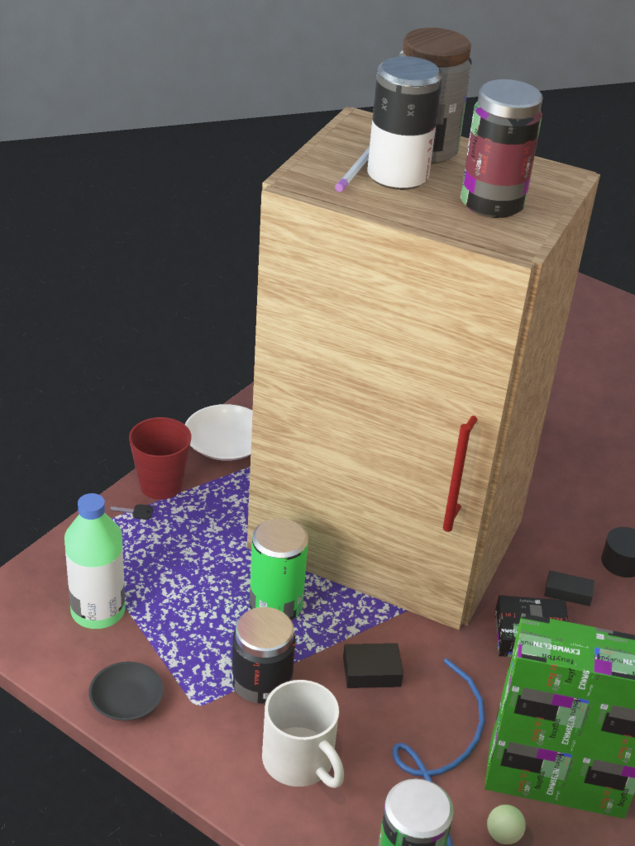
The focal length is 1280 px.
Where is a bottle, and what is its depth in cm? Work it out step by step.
Position in the image: (95, 565)
Opposite edges: (66, 562), (122, 559)
Span in pixels = √((122 - 66)² + (562 - 559)²) = 56 px
Physical span ≈ 6.4 cm
Distance = focal length × physical span / span in pixels = 1280 × 6.4 / 56 = 146.3 cm
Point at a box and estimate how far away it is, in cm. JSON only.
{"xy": [567, 718], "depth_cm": 129.1}
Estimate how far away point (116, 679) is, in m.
1.466
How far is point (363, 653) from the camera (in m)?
1.498
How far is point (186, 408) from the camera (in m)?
2.967
